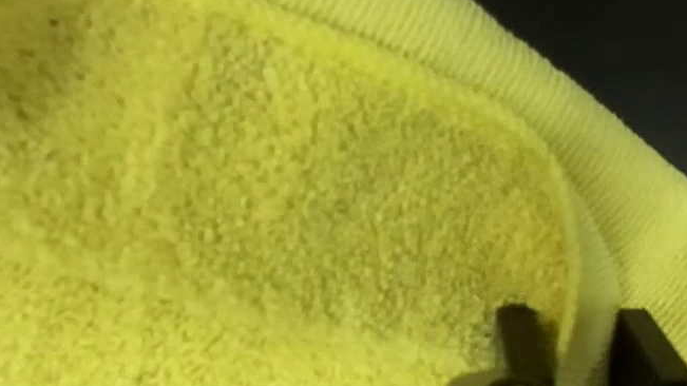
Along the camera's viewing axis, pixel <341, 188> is 153mm out.
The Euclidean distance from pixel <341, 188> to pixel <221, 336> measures 40mm.
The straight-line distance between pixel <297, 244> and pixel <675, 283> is 82mm.
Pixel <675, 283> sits 161mm from the camera.
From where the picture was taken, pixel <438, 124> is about 152mm away.
